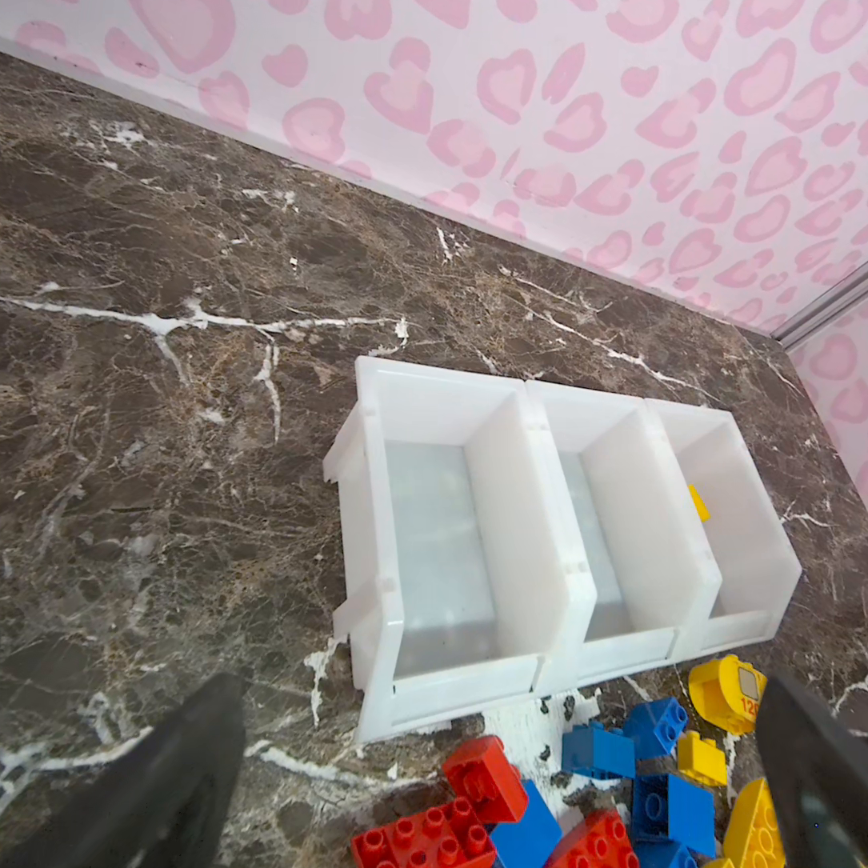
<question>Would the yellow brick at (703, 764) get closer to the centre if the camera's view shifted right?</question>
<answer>yes</answer>
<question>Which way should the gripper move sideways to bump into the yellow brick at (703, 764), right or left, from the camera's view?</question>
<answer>right</answer>
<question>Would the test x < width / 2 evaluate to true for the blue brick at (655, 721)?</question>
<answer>no</answer>
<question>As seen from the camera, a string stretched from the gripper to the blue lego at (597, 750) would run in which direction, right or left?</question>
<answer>right</answer>
